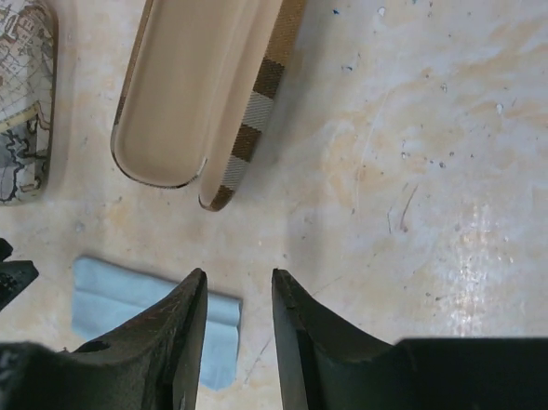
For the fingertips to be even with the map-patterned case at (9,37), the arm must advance 18 cm.
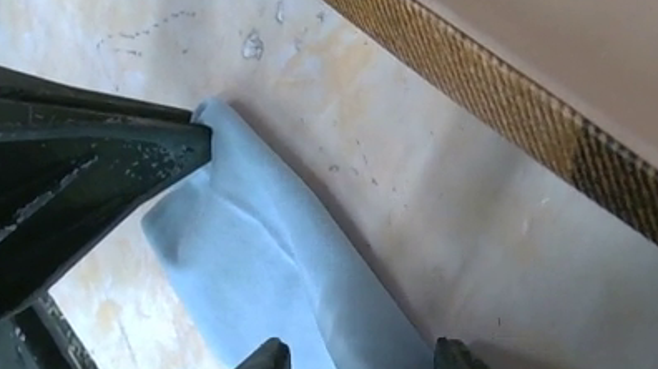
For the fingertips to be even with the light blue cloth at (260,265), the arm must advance 4 cm.
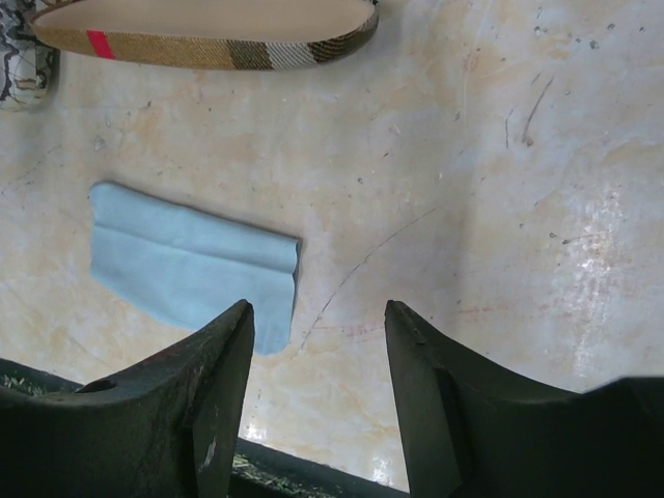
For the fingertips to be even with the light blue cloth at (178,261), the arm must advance 7 cm.
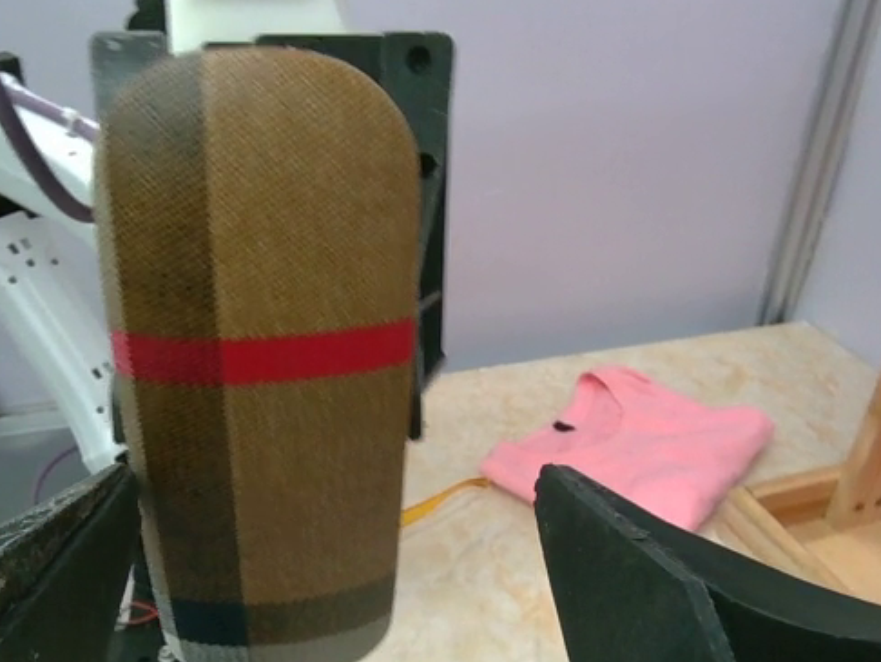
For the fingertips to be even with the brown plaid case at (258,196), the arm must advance 2 cm.
